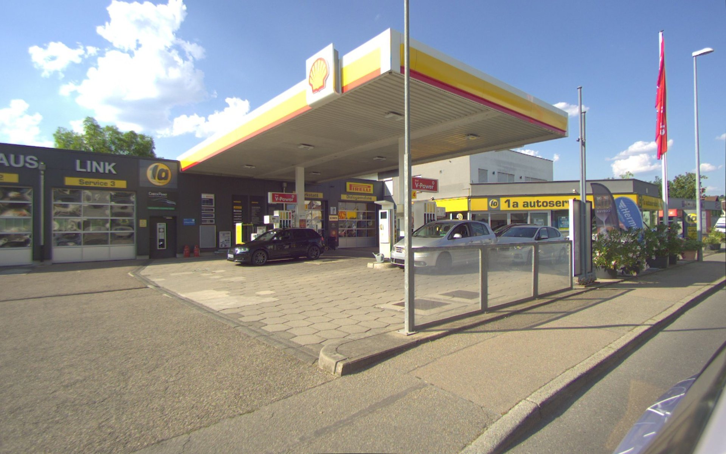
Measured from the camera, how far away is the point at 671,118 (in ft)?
43.1

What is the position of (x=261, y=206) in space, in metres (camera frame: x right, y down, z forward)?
(-6.05, -0.95, 23.55)

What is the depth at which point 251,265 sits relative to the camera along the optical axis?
14.7m

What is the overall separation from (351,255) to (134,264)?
9381 mm

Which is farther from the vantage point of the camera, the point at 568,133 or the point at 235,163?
the point at 235,163

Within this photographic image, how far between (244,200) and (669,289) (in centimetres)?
2023

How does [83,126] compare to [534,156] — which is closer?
[534,156]

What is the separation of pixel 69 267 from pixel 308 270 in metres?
10.4

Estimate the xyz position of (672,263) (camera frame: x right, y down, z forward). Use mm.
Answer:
(10932, 1353, 13044)

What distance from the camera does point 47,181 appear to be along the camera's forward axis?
17.0 metres

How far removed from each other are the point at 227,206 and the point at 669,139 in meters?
20.7

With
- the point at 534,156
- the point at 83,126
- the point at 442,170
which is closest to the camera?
the point at 442,170

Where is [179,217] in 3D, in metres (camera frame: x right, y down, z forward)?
(-9.73, -0.27, 20.49)

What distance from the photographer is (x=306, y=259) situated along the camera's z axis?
1571cm

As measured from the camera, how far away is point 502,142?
15.7 metres

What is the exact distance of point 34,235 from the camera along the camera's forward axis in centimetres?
1666

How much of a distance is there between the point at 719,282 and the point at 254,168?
19.3m

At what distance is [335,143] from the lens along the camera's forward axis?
603 inches

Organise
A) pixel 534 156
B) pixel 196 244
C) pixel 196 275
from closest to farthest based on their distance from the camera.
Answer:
pixel 196 275
pixel 196 244
pixel 534 156

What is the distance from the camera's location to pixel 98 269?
14072 mm

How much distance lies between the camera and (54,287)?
1013 centimetres

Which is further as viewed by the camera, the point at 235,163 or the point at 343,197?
the point at 343,197

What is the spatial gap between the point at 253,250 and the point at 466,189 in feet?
49.3
